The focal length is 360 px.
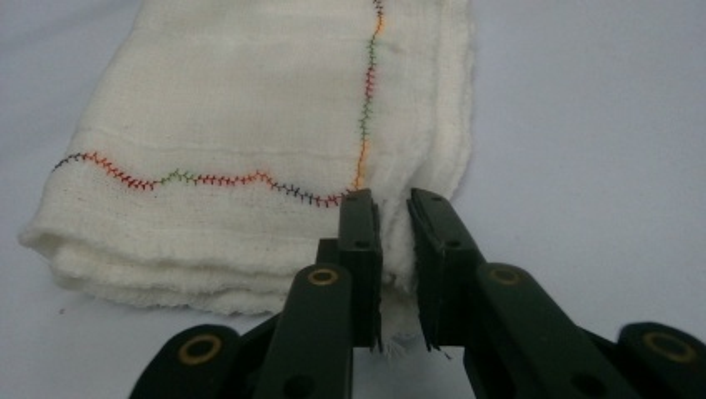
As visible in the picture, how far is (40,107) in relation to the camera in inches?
6.07

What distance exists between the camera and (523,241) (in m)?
0.121

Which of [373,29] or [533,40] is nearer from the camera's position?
[373,29]

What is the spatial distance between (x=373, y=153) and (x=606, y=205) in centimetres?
8.7

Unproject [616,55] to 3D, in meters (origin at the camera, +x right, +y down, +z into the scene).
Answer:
(0.111, -0.061, 0.151)

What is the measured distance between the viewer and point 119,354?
0.371 ft

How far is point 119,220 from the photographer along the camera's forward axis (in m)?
0.096

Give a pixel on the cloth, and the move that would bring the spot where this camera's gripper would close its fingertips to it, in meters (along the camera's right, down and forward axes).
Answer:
[252,108], offset (-0.042, -0.036, 0.001)

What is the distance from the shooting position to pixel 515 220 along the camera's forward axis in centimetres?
12.4

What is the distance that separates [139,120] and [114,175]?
0.83 inches

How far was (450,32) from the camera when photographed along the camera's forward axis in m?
0.141

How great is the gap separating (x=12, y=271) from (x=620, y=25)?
0.850ft

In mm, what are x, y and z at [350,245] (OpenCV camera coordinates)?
(-1, 9, 74)

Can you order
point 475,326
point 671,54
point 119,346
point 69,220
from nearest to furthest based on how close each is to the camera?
1. point 475,326
2. point 69,220
3. point 119,346
4. point 671,54

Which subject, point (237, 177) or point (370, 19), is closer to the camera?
point (237, 177)

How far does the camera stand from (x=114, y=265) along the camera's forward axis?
95 mm

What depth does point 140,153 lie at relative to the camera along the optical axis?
10.3 centimetres

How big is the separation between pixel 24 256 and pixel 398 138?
0.138m
